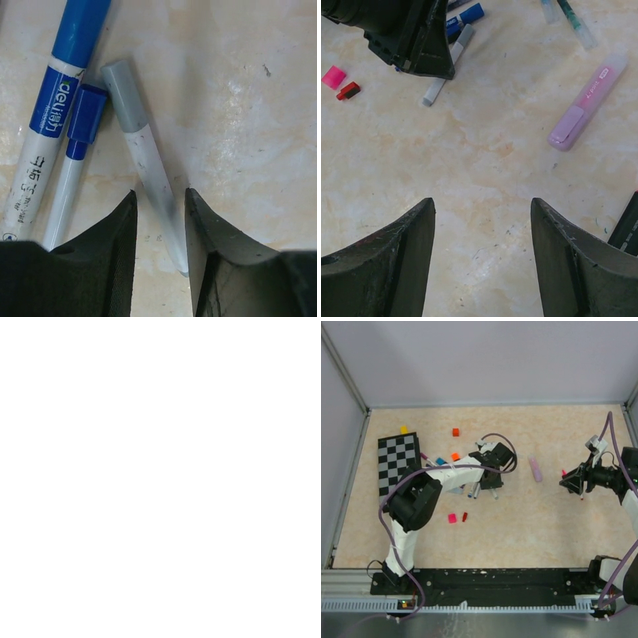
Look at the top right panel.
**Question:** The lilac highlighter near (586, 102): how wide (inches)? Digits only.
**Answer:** 0.9

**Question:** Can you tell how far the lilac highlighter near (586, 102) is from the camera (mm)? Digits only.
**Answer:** 299

